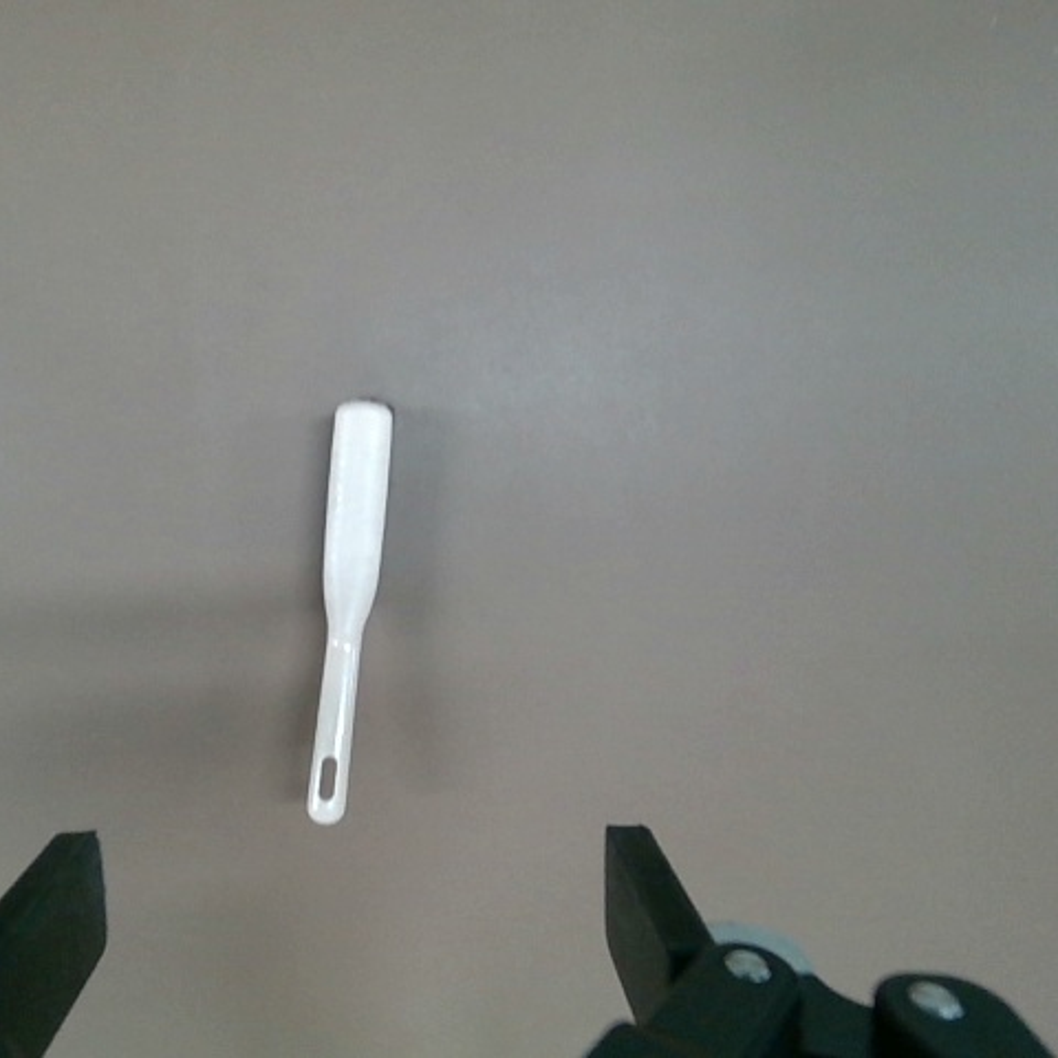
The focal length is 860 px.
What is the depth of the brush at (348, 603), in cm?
56.3
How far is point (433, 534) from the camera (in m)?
0.622
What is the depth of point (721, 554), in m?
0.624
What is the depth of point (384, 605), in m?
0.626
